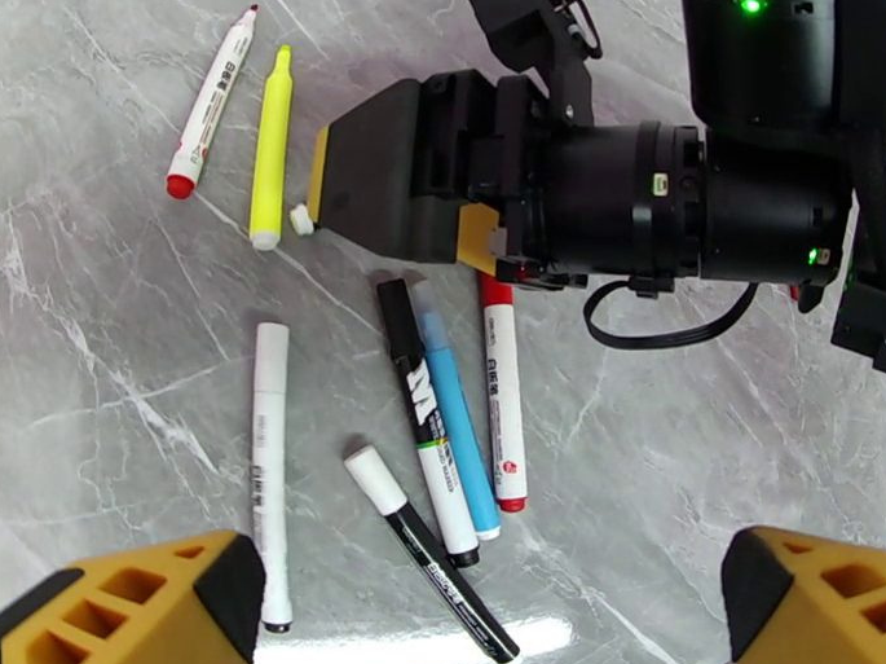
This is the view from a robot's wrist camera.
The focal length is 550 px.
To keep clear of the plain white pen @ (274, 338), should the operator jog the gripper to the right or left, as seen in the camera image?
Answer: right
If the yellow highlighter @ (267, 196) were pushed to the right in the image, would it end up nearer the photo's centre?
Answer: yes
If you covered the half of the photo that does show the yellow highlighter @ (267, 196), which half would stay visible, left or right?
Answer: right
